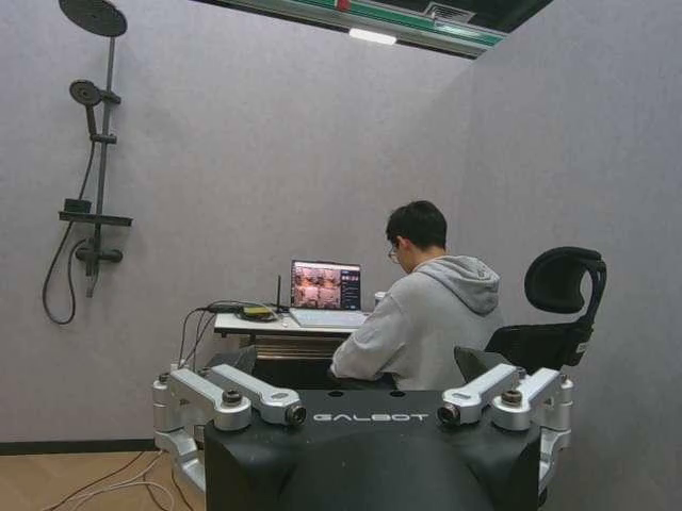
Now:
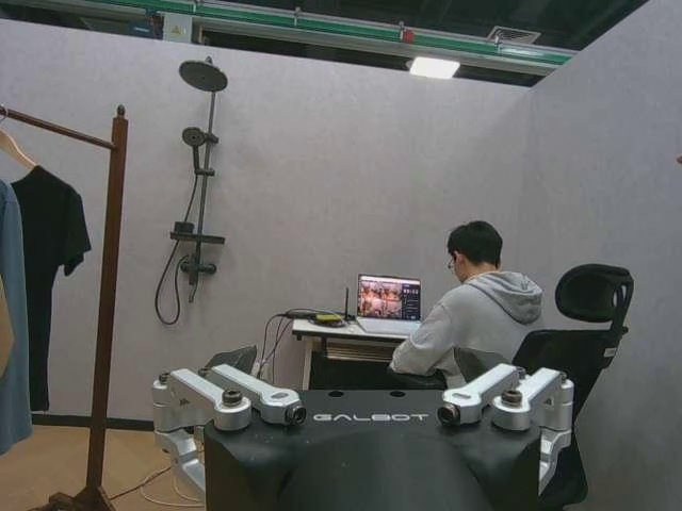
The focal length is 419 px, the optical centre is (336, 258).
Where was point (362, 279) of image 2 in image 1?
[296, 265]
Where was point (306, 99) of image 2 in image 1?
[229, 57]
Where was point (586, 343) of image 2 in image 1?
[557, 338]
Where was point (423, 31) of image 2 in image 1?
[358, 0]
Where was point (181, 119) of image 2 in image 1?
[70, 71]
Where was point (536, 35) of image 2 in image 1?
[471, 15]
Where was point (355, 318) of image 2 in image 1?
[288, 310]
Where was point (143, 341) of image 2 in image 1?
[28, 345]
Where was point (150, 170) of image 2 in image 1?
[30, 134]
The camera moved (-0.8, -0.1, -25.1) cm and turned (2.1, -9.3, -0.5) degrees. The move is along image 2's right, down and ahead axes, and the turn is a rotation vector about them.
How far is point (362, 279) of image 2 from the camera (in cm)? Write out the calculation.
Same point in image 1: (296, 265)
Lens distortion: small
Corrected for the turn = (296, 265) rotated by (-2.1, 9.3, 0.5) degrees = (364, 280)
Parallax in x = 364 - 362 = 2 px, too small to triangulate
Depth: about 218.4 cm
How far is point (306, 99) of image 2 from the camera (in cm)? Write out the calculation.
Same point in image 1: (229, 57)
Lens distortion: small
Corrected for the turn = (229, 57) rotated by (-2.1, 9.3, 0.5) degrees = (302, 80)
Parallax in y = 80 - 99 = -19 px
Pixels from centre = 80 - 258 = -178 px
Depth = (focal length * move down - pixels from centre * move ahead) / parallax = (419 * (-0.1) - (-178) * (-25.1)) / (-19) = (-41.9 - 4467.8) / (-19) = -4509.7 / (-19) = 237.4 cm
